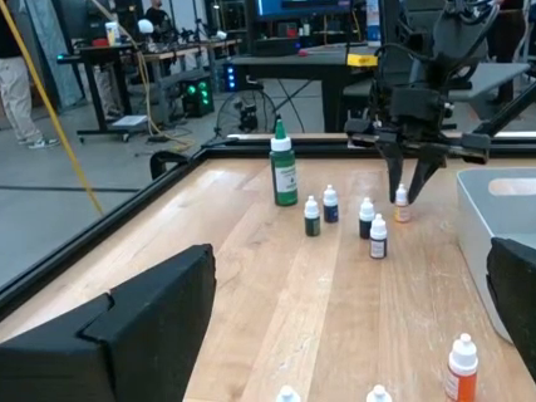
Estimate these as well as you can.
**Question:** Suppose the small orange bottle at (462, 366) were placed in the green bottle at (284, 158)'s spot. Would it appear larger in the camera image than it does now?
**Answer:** no

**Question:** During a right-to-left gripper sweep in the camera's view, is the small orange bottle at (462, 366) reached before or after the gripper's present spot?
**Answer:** before

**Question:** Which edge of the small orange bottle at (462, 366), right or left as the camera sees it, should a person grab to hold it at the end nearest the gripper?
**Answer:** left

